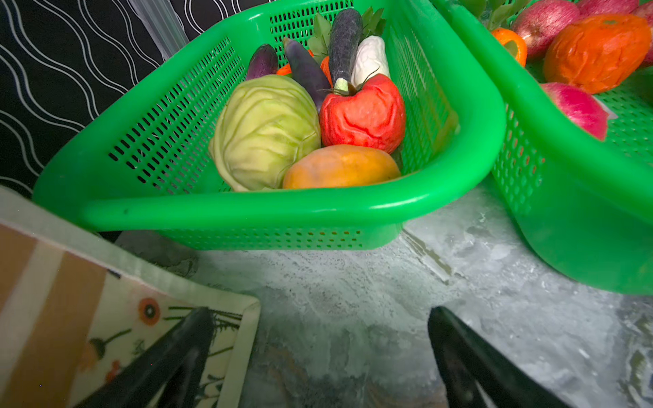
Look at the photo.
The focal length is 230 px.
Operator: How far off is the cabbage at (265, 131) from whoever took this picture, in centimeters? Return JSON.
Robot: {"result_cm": 15.4}
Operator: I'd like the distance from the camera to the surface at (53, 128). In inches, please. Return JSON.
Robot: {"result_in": 9.4}
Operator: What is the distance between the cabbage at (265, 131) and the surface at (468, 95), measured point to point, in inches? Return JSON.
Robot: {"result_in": 4.6}
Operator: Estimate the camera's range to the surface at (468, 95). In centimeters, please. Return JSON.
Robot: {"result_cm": 10.9}
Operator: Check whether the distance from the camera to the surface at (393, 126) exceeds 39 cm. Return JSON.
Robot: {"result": false}
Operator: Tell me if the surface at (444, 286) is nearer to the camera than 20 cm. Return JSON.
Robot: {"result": true}
